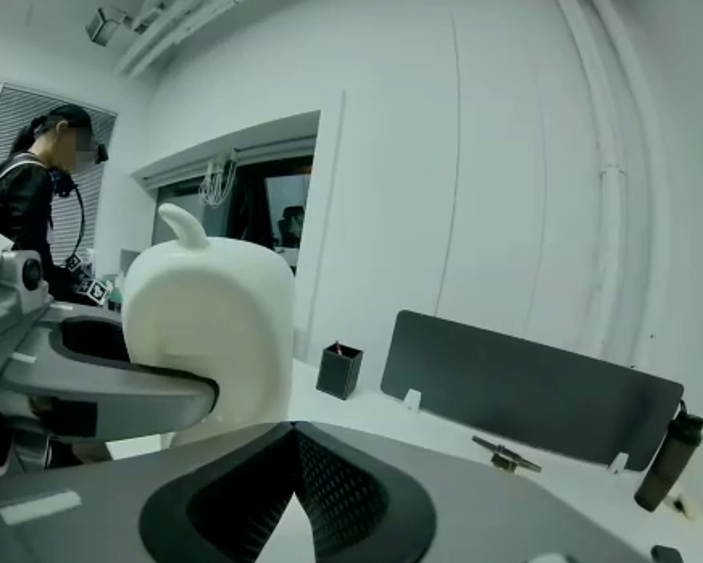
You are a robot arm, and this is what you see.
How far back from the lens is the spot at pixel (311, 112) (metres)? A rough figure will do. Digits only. 0.94
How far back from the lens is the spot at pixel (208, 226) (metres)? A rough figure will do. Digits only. 1.49
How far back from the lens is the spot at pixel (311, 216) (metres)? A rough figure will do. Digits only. 0.94
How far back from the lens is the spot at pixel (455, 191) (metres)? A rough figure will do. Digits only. 0.78
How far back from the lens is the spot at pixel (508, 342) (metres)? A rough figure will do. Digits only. 0.51
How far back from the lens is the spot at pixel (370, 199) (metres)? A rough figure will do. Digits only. 0.88
